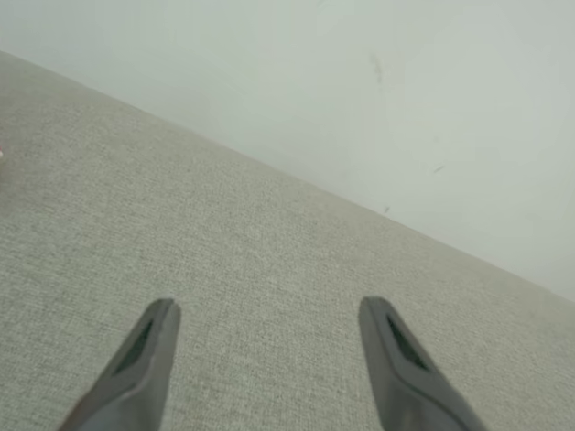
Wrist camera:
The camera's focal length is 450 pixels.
Estimate, in the real 3D scene, the distance from the surface at (302,142) to the surface at (216,108). Report lengths in centimetres. No need to be exact. Answer: About 13 centimetres
Estimate, in the real 3D scene, the distance from the surface at (498,365) to the surface at (153,134). Report lengths in centimetres. No need to be exact. Answer: About 30 centimetres
Estimate, in the real 3D scene, the distance from the surface at (165,155) to the surface at (473,167). Report lengths in centimetres. No need to be exact. Answer: About 50 centimetres
What depth would a depth sensor at the camera report for the surface at (498,365), in centimetres? No need to be exact. Answer: About 30 centimetres
